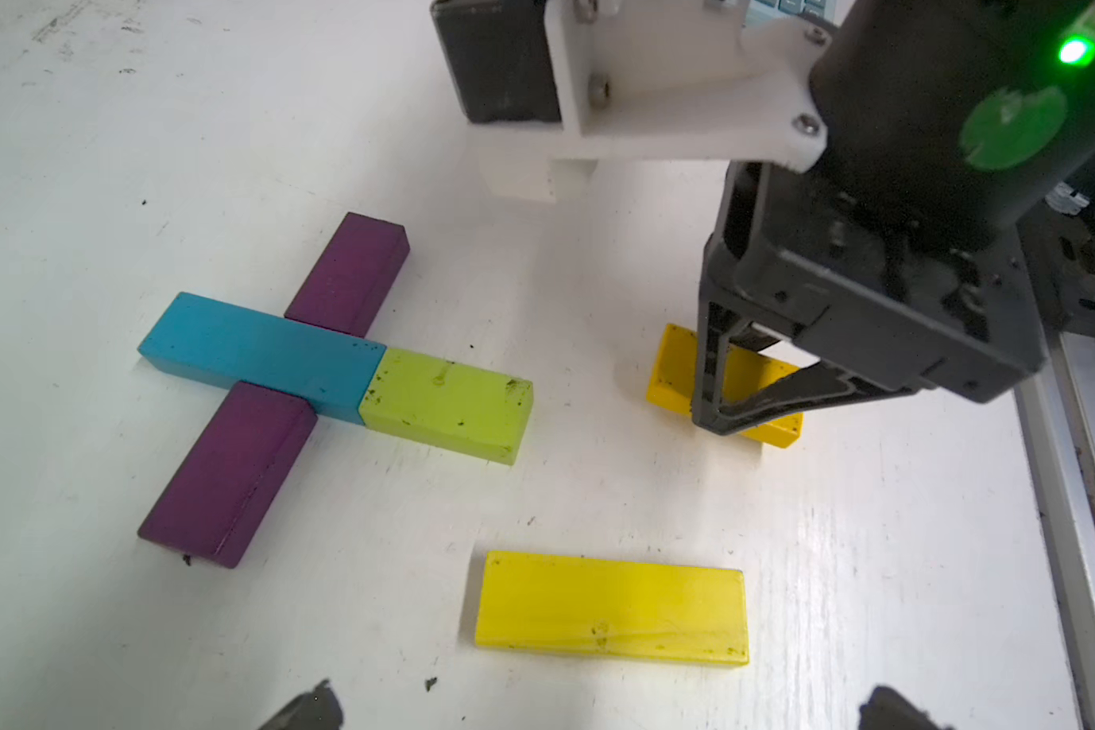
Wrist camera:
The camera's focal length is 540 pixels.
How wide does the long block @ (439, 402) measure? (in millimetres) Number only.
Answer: 31
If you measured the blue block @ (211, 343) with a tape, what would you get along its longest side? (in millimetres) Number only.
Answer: 90
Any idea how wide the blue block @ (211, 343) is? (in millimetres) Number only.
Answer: 28
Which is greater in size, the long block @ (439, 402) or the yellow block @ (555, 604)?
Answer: yellow block
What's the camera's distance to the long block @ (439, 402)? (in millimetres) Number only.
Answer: 207
